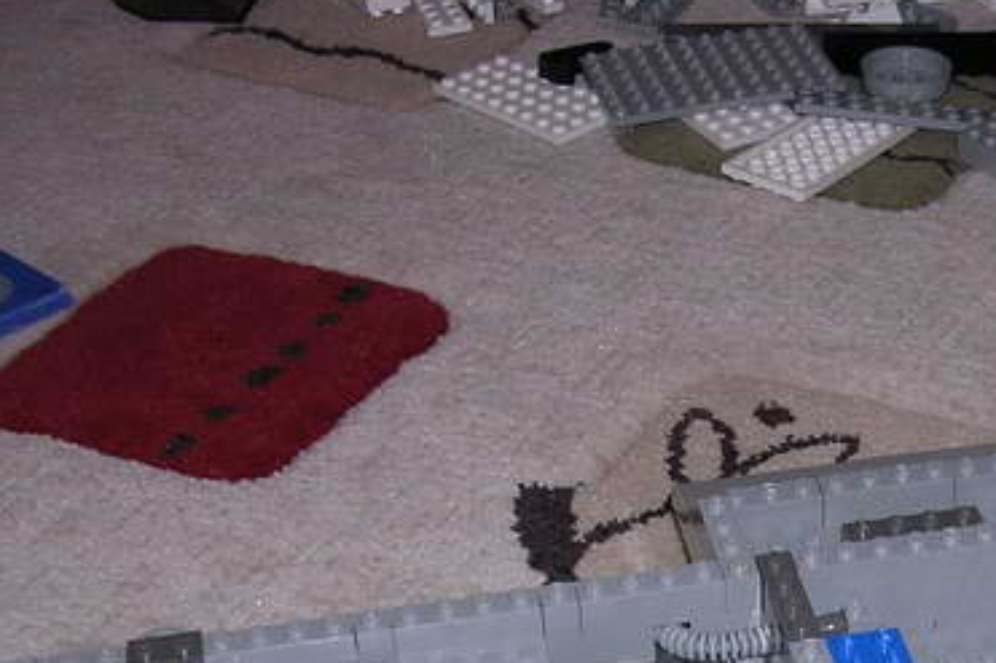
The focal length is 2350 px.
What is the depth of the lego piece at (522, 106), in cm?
80.6
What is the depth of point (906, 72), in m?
0.82
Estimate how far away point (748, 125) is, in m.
0.81
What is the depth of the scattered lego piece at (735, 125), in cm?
81.0
